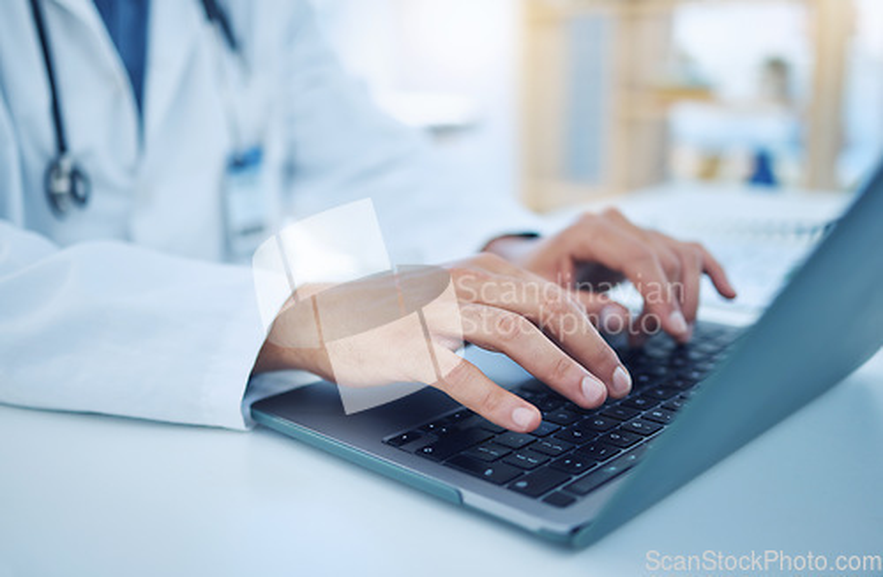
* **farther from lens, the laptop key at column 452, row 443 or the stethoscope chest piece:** stethoscope chest piece
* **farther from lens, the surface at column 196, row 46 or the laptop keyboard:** surface at column 196, row 46
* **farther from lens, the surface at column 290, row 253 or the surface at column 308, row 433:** surface at column 290, row 253
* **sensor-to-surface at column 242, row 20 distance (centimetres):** 107
